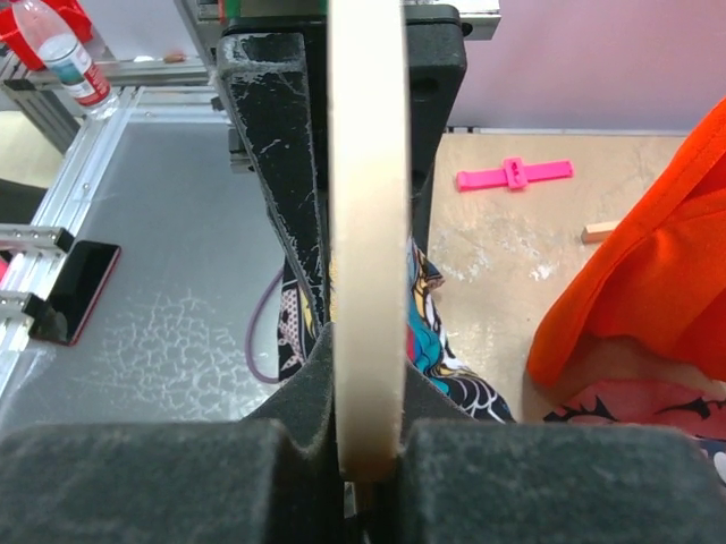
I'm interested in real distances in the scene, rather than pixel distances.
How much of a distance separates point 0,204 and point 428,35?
1.34 meters

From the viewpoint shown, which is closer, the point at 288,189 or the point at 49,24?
the point at 288,189

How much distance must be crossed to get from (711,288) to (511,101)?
51.5cm

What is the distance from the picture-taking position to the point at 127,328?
25.78 inches

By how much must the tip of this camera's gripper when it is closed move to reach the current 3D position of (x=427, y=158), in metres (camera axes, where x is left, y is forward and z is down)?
(-0.020, 0.001, -0.052)

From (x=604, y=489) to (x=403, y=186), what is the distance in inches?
1.46

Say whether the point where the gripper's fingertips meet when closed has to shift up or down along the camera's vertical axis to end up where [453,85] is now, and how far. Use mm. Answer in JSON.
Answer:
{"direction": "up", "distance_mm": 66}

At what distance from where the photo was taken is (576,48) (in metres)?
0.66

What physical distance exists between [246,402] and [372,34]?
0.57 metres

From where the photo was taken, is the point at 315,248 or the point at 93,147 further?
the point at 93,147

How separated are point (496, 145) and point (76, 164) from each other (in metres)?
0.68

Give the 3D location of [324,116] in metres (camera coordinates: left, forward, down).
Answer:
(0.011, 0.137, -0.043)

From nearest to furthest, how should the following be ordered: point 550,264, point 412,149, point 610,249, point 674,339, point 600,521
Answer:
point 600,521, point 412,149, point 610,249, point 674,339, point 550,264

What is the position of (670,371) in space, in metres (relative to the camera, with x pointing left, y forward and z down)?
(-0.337, 0.532, 0.109)

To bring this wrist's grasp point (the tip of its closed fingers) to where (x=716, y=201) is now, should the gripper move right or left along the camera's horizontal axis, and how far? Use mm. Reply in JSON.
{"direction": "right", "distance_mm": 180}

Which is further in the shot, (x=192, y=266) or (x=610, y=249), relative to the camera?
(x=192, y=266)

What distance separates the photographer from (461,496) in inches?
1.21

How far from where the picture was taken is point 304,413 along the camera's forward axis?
0.08 m

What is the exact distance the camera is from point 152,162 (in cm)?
79.6

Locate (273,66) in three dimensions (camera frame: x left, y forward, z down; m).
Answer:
(0.021, 0.118, -0.049)

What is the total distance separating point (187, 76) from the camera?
93.7 centimetres

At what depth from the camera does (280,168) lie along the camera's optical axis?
0.14m

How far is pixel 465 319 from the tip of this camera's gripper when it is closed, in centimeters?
47.7

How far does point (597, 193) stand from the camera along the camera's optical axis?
0.67 m

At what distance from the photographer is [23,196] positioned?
1149 mm

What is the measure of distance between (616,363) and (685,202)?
33.4 centimetres

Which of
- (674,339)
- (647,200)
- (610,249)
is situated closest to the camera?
(647,200)
